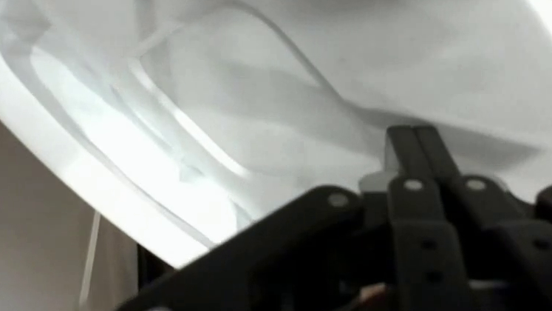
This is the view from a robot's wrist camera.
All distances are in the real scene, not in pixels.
Now find how far pixel 128,210 is from pixel 60,302. -> 100 millimetres
Depth estimate for pixel 60,302, please. -> 409 millimetres
If you stretched a string from pixel 152,214 straight to pixel 533,216, how long would it be? -> 286 millimetres
Which is nearer to the camera, would you say: pixel 533,216 or pixel 443,272? -> pixel 443,272
In this picture, how far from the camera is pixel 468,192? -> 123 millimetres
